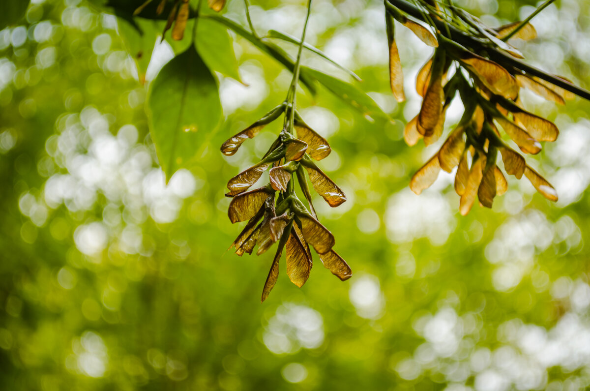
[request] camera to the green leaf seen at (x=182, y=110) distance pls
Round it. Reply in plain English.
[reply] From the lens, the green leaf seen at (x=182, y=110) is about 34 cm away.
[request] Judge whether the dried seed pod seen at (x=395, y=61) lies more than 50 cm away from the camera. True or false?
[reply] False.
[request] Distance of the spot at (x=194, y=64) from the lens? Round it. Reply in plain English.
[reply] The estimated depth of the spot at (x=194, y=64) from the camera is 34 cm.
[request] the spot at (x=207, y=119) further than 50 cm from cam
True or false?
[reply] False.
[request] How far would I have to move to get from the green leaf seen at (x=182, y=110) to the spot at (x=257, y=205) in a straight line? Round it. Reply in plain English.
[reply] From the green leaf seen at (x=182, y=110) to the spot at (x=257, y=205) it is 16 cm.
